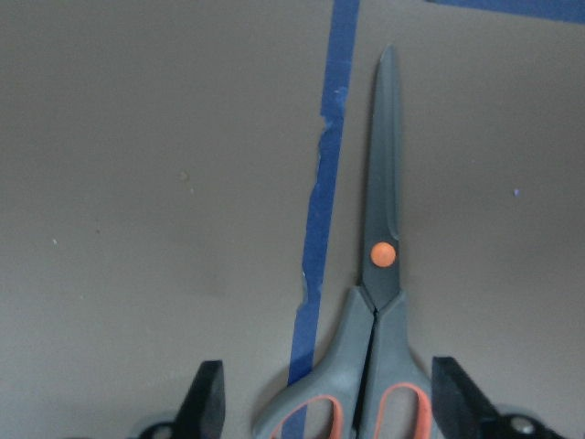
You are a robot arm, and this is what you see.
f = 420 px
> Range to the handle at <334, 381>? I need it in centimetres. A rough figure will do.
19 centimetres or so.
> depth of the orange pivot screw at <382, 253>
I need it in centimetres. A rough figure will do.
17 centimetres or so.
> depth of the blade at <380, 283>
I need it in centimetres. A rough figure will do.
It's roughly 18 centimetres from the lens.
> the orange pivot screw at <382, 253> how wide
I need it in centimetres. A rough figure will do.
I'd put it at 1 centimetre.
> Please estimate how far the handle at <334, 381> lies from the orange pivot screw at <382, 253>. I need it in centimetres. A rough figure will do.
Roughly 6 centimetres in a straight line.
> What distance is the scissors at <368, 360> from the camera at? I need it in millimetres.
Maybe 185 millimetres.
